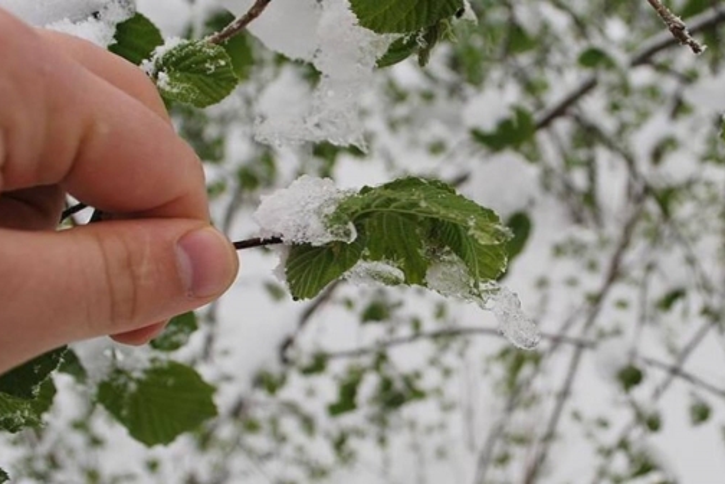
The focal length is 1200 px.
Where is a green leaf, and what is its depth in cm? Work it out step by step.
Position in the image: (425, 208)
Opposite edges: (341, 202), (509, 232)
Span in pixels = √((509 - 341)² + (232 - 202)²) = 171 px
Physical span ≈ 3.3 cm
Distance = focal length × physical span / span in pixels = 1200 × 3.3 / 171 = 23.2 cm
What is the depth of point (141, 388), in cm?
36.4
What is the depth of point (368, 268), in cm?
25.9
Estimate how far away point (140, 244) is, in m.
0.212
